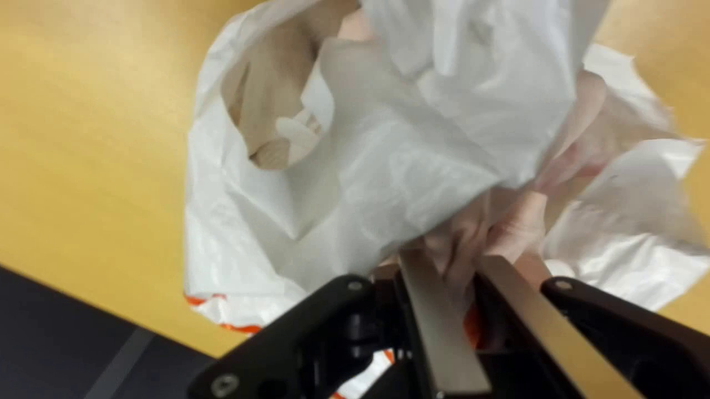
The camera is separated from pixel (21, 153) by 46.9 cm.
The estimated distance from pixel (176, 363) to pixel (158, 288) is 14.8 cm.
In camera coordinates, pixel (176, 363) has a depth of 62.7 cm.
